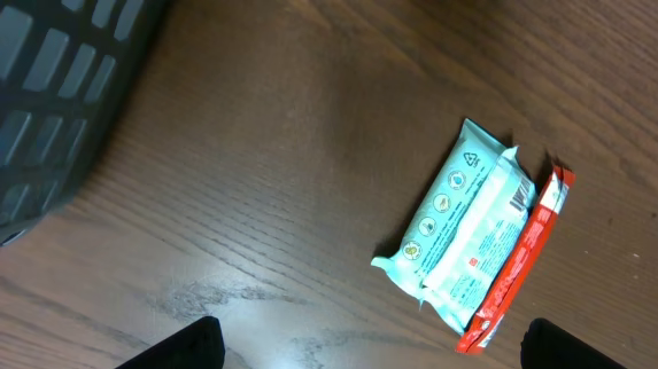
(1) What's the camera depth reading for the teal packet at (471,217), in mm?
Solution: Around 253 millimetres.
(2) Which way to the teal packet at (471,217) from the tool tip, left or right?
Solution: Right.
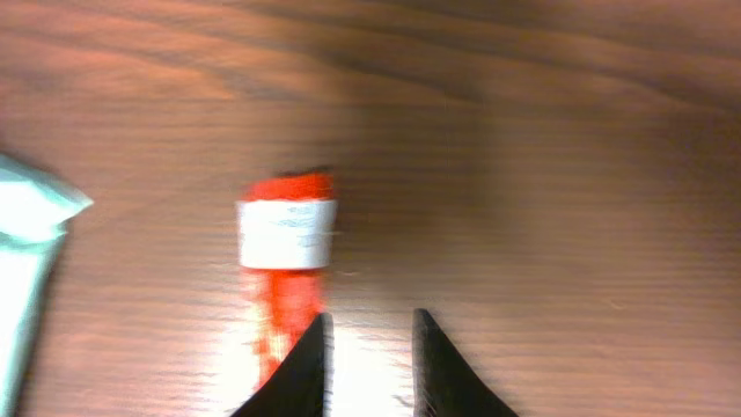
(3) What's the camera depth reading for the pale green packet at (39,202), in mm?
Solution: Around 144 millimetres.
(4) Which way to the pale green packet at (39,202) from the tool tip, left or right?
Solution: Left.
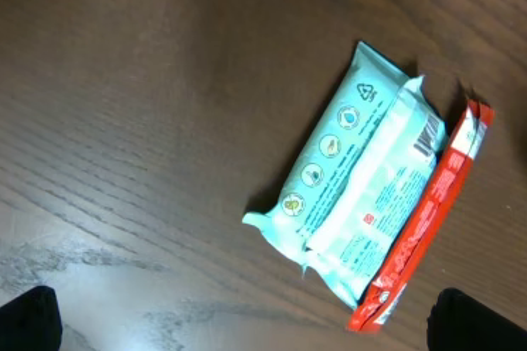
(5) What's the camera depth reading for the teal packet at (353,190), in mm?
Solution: Around 253 millimetres.
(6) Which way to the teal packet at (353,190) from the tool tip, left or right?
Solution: Right.
